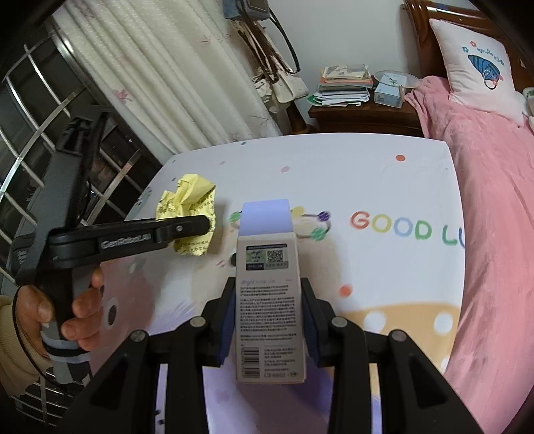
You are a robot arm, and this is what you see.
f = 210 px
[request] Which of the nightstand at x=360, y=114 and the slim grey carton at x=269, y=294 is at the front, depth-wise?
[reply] the slim grey carton
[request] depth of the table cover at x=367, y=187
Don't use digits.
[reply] two hundred one millimetres
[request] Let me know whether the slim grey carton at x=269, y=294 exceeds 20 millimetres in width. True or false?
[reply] true
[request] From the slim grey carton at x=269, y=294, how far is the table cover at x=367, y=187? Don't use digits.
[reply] one hundred sixty-six millimetres
